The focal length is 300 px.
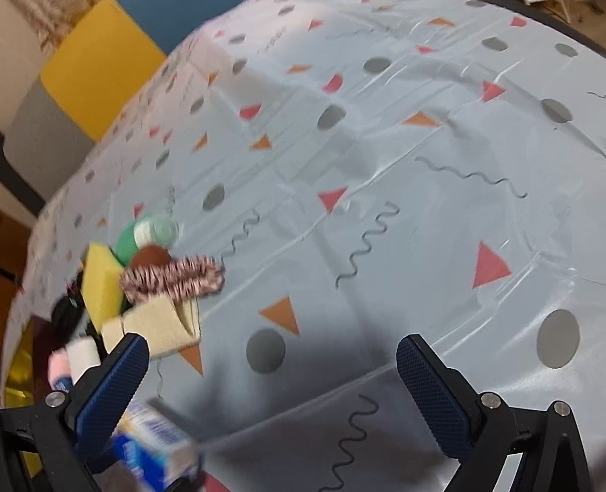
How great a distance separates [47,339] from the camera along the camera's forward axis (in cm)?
29.7

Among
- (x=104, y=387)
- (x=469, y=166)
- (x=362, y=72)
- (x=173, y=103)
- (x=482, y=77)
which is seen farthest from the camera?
(x=173, y=103)

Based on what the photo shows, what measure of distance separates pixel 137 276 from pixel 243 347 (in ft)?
0.348

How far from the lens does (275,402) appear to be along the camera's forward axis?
0.170 metres

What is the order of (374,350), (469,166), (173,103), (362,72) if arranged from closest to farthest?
(374,350), (469,166), (362,72), (173,103)

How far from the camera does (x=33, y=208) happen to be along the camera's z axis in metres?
0.913

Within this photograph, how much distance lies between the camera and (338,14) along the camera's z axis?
0.342 metres

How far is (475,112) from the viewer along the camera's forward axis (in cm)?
19.9

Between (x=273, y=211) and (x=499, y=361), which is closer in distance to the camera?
(x=499, y=361)

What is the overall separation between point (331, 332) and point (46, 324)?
429 millimetres

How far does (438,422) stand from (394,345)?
8.5cm

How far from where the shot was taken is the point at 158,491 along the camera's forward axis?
120 mm

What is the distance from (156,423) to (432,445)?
0.555ft

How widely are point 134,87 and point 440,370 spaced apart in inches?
40.03

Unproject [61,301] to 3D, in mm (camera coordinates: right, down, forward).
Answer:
(-343, 81, 316)

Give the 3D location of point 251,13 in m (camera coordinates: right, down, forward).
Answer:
(-0.088, -0.461, 0.448)

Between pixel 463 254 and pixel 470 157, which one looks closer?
pixel 463 254

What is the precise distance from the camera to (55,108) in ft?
2.179

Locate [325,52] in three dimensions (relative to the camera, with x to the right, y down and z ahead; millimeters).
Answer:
(34, -242, 317)

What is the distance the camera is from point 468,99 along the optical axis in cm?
20.7

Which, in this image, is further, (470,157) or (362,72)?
(362,72)

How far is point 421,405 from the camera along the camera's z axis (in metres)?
0.087

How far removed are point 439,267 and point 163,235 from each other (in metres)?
0.251
